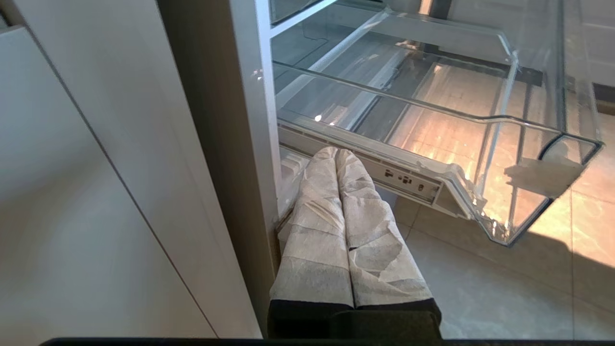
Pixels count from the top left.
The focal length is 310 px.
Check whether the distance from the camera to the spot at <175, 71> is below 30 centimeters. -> yep
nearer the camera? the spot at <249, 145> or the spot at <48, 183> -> the spot at <48, 183>
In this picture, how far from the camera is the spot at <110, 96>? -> 17.5 centimeters
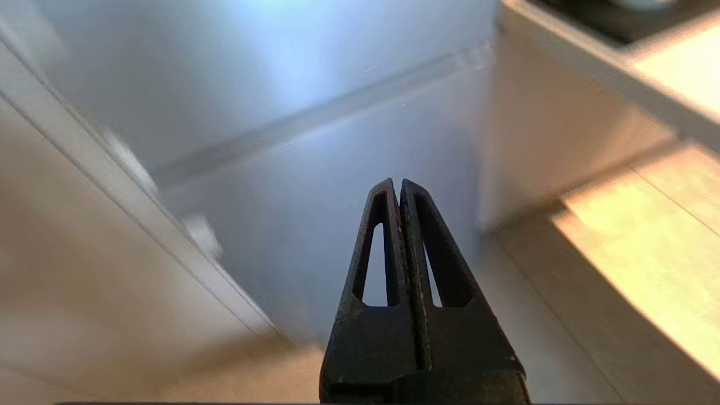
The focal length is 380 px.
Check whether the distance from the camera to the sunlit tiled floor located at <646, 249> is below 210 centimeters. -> yep
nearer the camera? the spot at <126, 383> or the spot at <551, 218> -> the spot at <126, 383>
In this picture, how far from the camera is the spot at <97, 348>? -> 91.2 centimeters
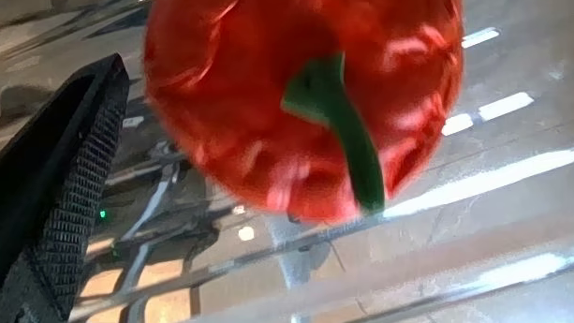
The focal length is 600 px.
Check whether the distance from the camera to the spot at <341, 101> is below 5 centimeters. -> nope
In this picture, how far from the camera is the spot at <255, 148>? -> 11.9 centimeters
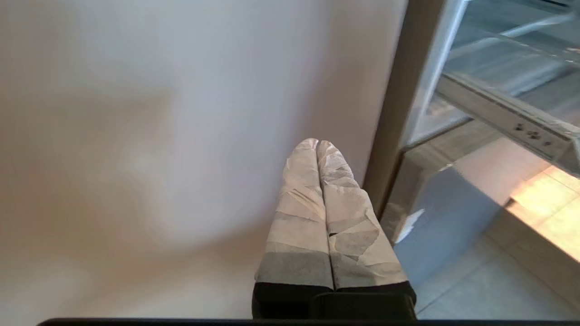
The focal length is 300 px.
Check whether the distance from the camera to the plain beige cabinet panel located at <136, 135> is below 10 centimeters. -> nope
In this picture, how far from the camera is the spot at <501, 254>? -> 124.1 centimeters
